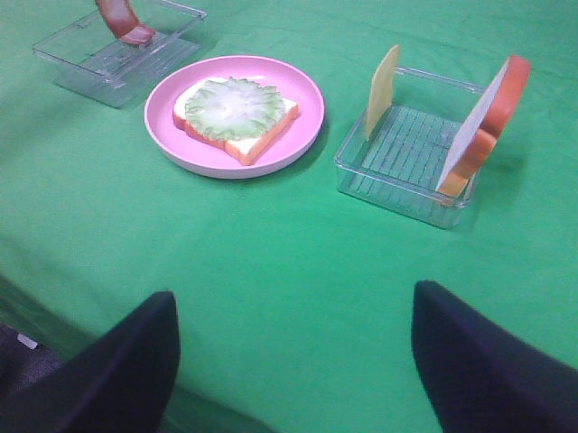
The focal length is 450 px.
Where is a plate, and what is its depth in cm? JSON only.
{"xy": [197, 157], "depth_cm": 49.7}
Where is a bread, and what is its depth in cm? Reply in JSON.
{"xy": [246, 151], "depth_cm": 48.3}
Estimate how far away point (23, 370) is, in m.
1.054
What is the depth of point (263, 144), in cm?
50.2
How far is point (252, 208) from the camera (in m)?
0.456
